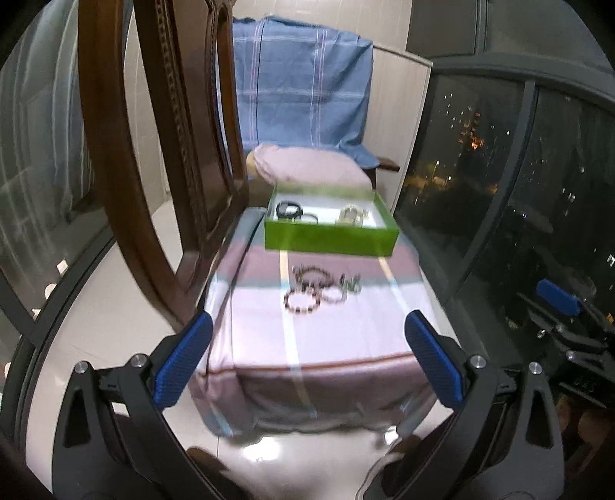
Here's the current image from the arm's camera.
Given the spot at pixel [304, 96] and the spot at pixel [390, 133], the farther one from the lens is the spot at pixel [390, 133].
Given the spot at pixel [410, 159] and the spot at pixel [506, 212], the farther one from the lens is the spot at pixel [410, 159].
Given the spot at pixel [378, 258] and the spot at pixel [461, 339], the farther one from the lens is the spot at pixel [461, 339].
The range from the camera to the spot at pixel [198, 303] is 302 mm.
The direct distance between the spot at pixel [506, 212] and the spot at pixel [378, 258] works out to 614 mm.
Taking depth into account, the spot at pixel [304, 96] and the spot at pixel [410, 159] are 754 mm apart.
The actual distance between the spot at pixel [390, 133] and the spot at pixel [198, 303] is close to 1337 mm.
